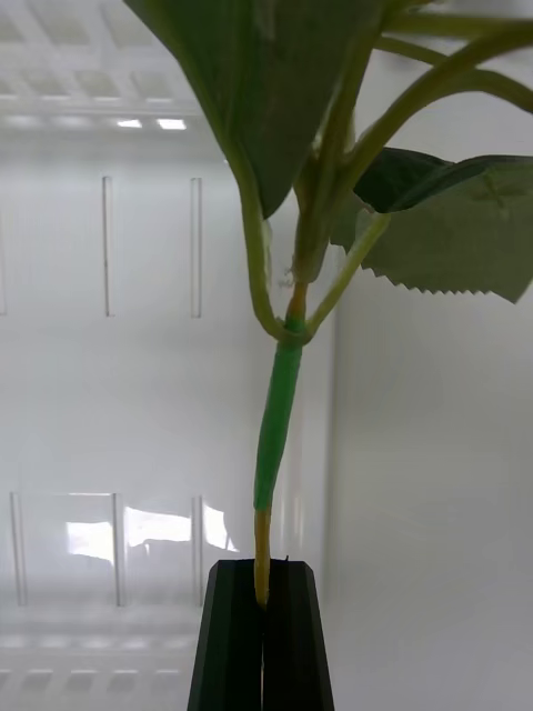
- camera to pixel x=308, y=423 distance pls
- 0.255 metres
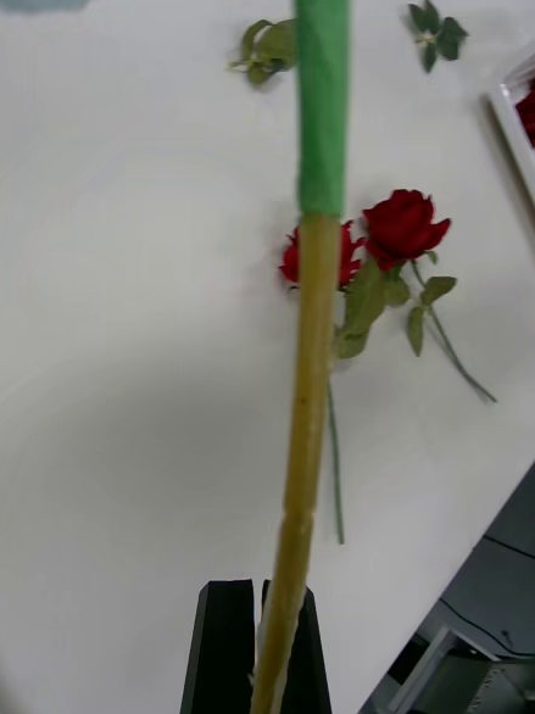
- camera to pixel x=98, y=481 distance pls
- 0.352 metres
